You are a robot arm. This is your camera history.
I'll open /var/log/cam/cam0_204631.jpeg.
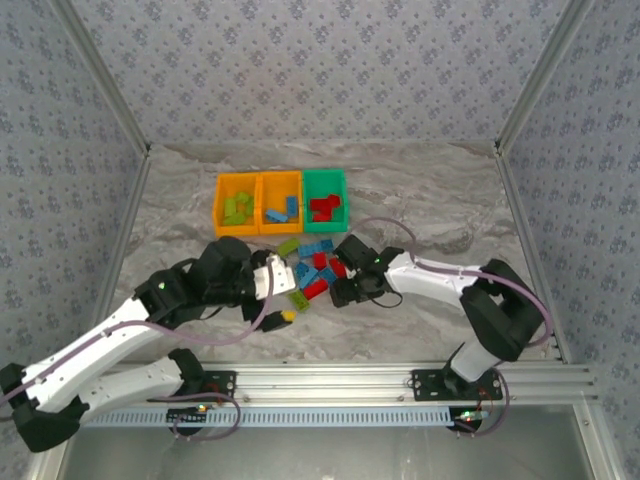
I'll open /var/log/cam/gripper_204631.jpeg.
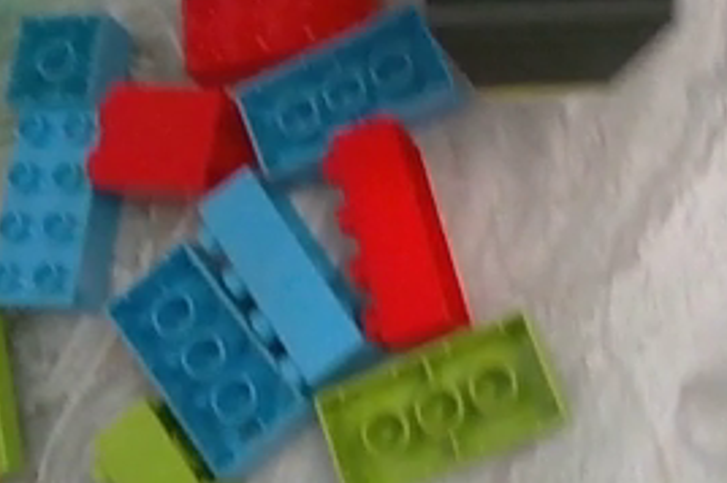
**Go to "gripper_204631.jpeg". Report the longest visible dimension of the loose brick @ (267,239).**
65 millimeters.

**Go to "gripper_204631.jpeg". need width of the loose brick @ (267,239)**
25 millimeters.

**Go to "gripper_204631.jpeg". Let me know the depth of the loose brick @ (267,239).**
302 millimeters.

